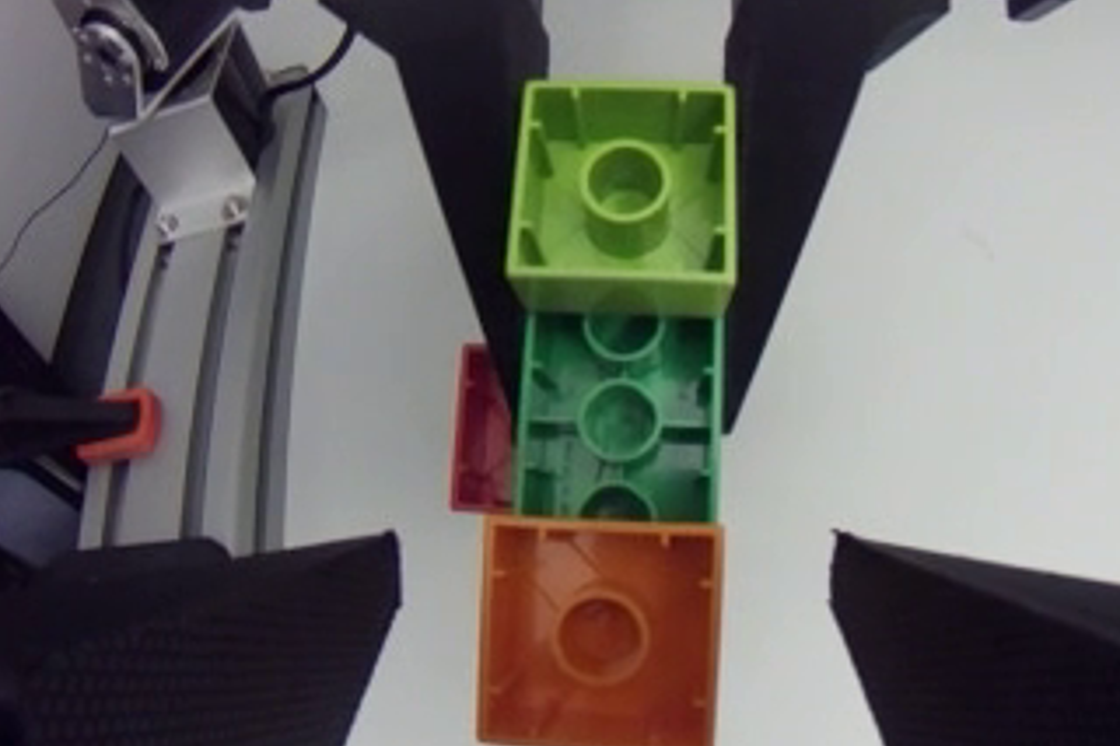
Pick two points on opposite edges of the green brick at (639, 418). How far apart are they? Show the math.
Actual size: about 3.0 cm
Endpoints: (519, 418), (719, 418)
Size in the image = 719 - 519 = 200 px
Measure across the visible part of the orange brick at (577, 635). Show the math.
Actual size: about 3.3 cm
Endpoints: (484, 631), (715, 643)
Size in the image = sqrt((715 - 484)^2 + (643 - 631)^2) = 231 px
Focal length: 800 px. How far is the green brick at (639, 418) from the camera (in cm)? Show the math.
Distance from the camera = focal length * actual size / size in the image = 800 * 3.0 / 200 = 12.0 cm
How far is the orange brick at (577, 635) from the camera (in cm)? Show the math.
Distance from the camera = focal length * actual size / size in the image = 800 * 3.3 / 231 = 11.4 cm
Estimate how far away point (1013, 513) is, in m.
0.268
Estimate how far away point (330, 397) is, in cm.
32.2
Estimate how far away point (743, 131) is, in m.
0.115
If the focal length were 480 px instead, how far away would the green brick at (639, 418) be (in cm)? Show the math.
Distance from the camera = focal length * actual size / size in the image = 480 * 3.0 / 200 = 7.2 cm
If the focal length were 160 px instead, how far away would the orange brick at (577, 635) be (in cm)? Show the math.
Distance from the camera = focal length * actual size / size in the image = 160 * 3.3 / 231 = 2.3 cm
